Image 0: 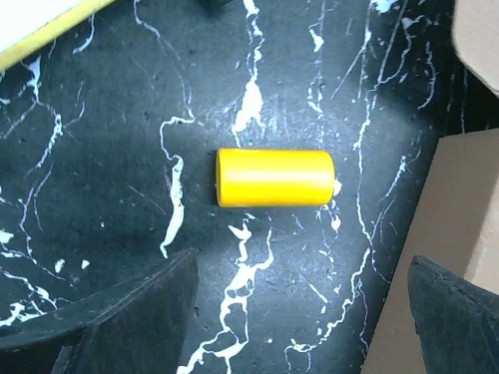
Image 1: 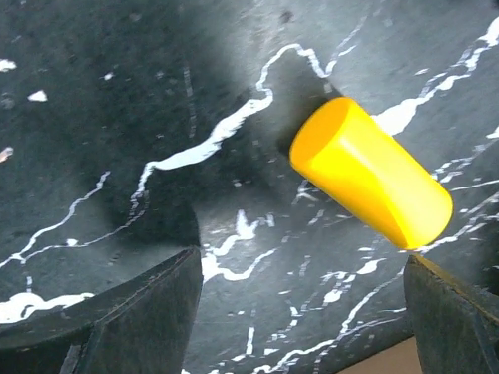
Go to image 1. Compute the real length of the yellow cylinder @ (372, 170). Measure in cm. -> 6.4 centimetres
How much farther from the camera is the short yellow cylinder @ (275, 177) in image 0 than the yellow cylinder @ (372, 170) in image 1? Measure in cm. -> 6.5 centimetres
